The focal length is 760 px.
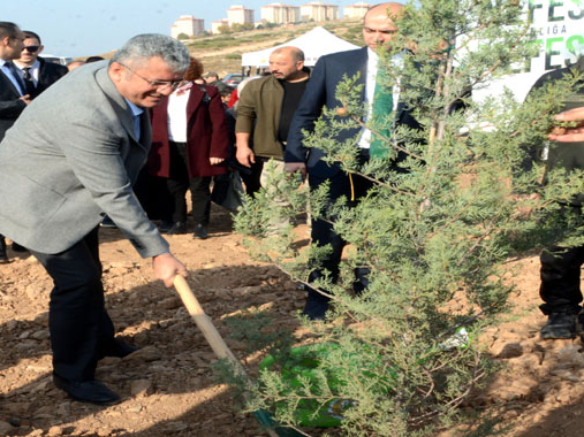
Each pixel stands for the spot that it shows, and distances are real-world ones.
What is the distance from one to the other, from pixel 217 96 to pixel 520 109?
505cm

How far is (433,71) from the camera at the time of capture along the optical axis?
2581 millimetres

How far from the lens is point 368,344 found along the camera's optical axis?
2621 millimetres

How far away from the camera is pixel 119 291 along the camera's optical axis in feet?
17.9

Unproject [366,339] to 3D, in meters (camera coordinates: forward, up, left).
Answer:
(2.57, -0.41, -0.25)

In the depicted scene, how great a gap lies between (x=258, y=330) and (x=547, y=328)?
2.22 metres

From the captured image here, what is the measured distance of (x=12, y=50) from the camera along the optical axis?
5.66 metres

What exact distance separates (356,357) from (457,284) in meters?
0.43

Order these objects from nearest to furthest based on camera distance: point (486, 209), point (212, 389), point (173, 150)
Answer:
point (486, 209)
point (212, 389)
point (173, 150)

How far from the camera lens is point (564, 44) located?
913 cm

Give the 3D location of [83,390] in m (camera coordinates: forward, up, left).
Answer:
(3.60, -0.82, 0.99)

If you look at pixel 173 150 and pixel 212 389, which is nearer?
pixel 212 389

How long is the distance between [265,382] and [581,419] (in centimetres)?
161

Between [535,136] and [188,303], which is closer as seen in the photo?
[535,136]

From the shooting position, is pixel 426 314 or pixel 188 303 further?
pixel 188 303

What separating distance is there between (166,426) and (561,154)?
238 cm

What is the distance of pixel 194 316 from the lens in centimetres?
298

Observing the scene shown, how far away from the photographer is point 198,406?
359 centimetres

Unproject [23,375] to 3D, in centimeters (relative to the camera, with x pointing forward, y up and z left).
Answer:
(399, -83, 141)

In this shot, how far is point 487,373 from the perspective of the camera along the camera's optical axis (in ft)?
8.47

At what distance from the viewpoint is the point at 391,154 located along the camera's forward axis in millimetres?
2622

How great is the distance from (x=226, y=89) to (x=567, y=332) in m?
8.46

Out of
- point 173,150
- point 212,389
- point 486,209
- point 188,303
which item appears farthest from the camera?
point 173,150
